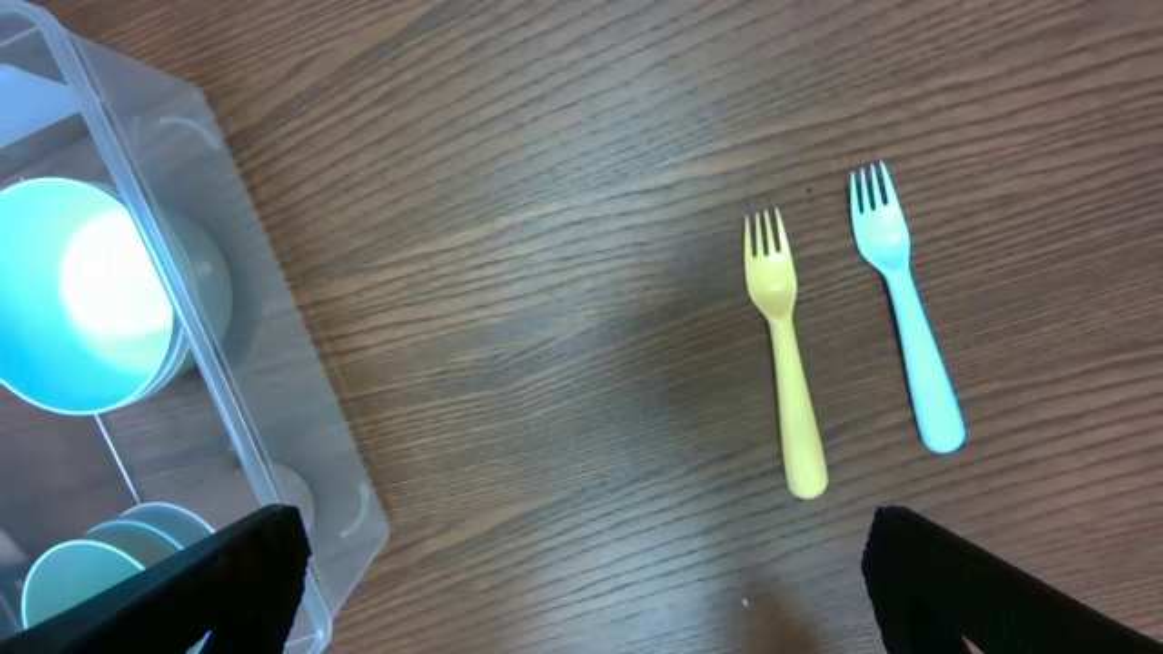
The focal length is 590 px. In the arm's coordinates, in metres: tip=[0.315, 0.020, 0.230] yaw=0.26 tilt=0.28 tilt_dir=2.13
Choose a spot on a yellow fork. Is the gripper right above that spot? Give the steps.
Yellow fork: at (769, 266)
Spot straight below the gripper: (616, 320)
Error right in the picture ≈ 0.080 m
Error up in the picture ≈ 0.032 m
Picture right, in the arm's axes = (cos(yaw), sin(yaw)) = (cos(0.26), sin(0.26)) = (0.966, 0.257)
Picture up, in the arm's axes = (-sin(yaw), cos(yaw)) = (-0.257, 0.966)
Move = error right × picture right + error up × picture up = 0.080 × (0.966, 0.257) + 0.032 × (-0.257, 0.966) = (0.069, 0.051) m
Target = tip + move = (0.315, 0.020) + (0.069, 0.051) = (0.384, 0.071) m
Distance to move = √(0.069² + 0.051²) = 0.086 m
Lined up (within 0.02 m)? 0.086 ≥ 0.02, so no
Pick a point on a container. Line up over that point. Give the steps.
Container: at (106, 124)
Spot straight below the gripper: (616, 320)
Error right in the picture ≈ -0.211 m
Error up in the picture ≈ 0.094 m
Picture right, in the arm's axes = (cos(yaw), sin(yaw)) = (cos(0.26), sin(0.26)) = (0.966, 0.257)
Picture up, in the arm's axes = (-sin(yaw), cos(yaw)) = (-0.257, 0.966)
Move = error right × picture right + error up × picture up = -0.211 × (0.966, 0.257) + 0.094 × (-0.257, 0.966) = (-0.228, 0.037) m
Target = tip + move = (0.315, 0.020) + (-0.228, 0.037) = (0.087, 0.057) m
Distance to move = √((-0.228)² + 0.037²) = 0.231 m
Lined up already (within 0.02 m)? 0.231 ≥ 0.02, so no
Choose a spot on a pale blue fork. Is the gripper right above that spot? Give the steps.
Pale blue fork: at (878, 217)
Spot straight below the gripper: (616, 320)
Error right in the picture ≈ 0.132 m
Error up in the picture ≈ 0.057 m
Picture right, in the arm's axes = (cos(yaw), sin(yaw)) = (cos(0.26), sin(0.26)) = (0.966, 0.257)
Picture up, in the arm's axes = (-sin(yaw), cos(yaw)) = (-0.257, 0.966)
Move = error right × picture right + error up × picture up = 0.132 × (0.966, 0.257) + 0.057 × (-0.257, 0.966) = (0.113, 0.089) m
Target = tip + move = (0.315, 0.020) + (0.113, 0.089) = (0.428, 0.109) m
Distance to move = √(0.113² + 0.089²) = 0.144 m
Lined up (within 0.02 m)? 0.144 ≥ 0.02, so no
